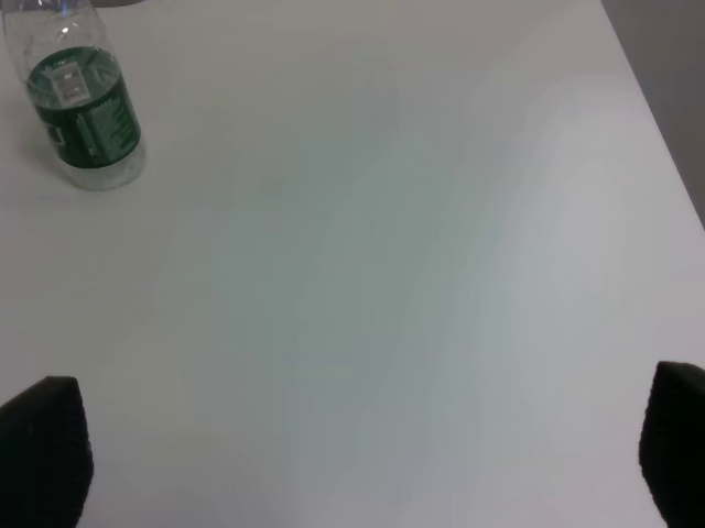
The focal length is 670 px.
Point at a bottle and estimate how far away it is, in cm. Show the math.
Position in the image: (83, 110)
Opposite edges: (32, 103), (120, 71)
Span in the image = sqrt((120 - 32)^2 + (103 - 71)^2) = 94 px
Actual span: about 5.2 cm
Distance from the camera = focal length * actual span / span in the image = 670 * 5.2 / 94 = 37.1 cm
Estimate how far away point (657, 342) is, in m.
0.406
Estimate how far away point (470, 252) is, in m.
0.439
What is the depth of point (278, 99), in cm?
52.2
